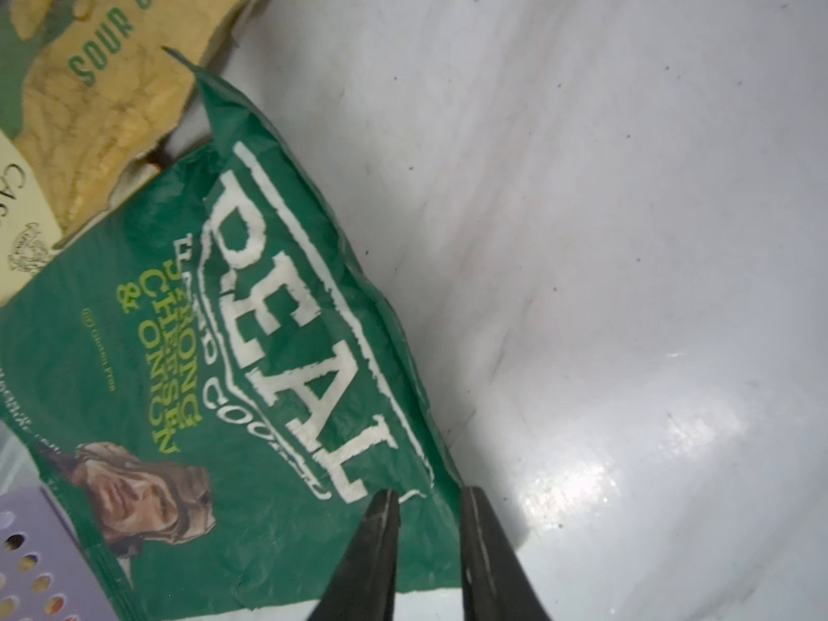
Is the fingertip distance to the lilac basket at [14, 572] shorter than 0.1 meters? (Y/N) N
Is the fingertip distance to the green bag at [196, 370] shorter than 0.046 meters? (Y/N) N
